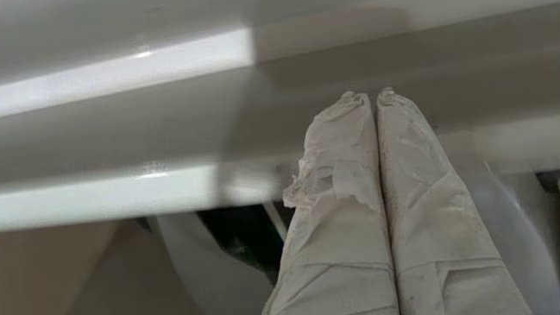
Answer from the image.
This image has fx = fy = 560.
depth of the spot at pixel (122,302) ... 97.0 centimeters
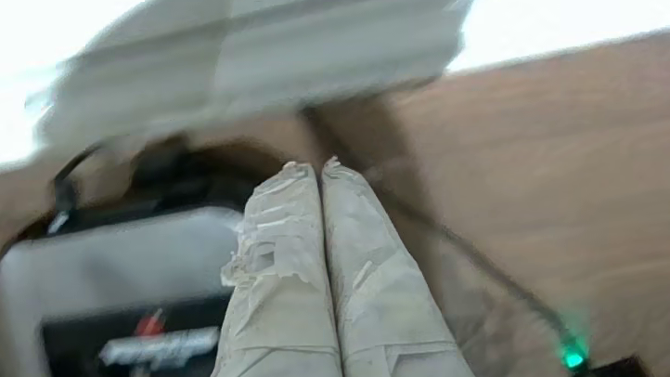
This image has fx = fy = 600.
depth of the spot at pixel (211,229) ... 54.6 centimeters
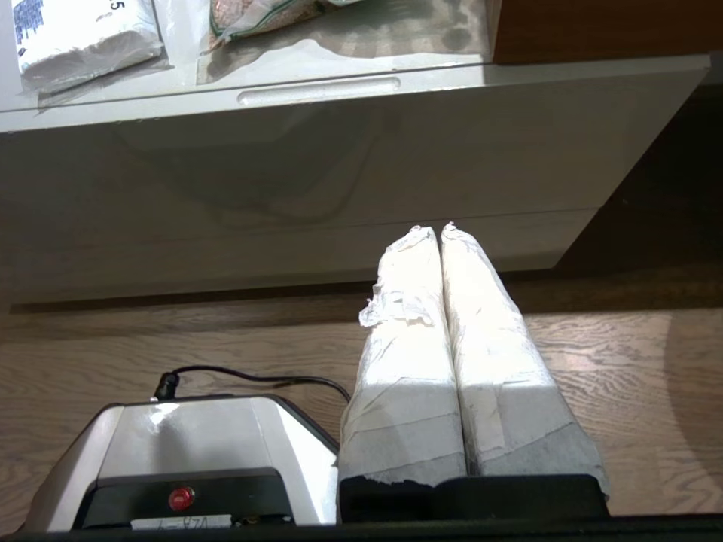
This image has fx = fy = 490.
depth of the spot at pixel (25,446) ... 94.0 centimeters
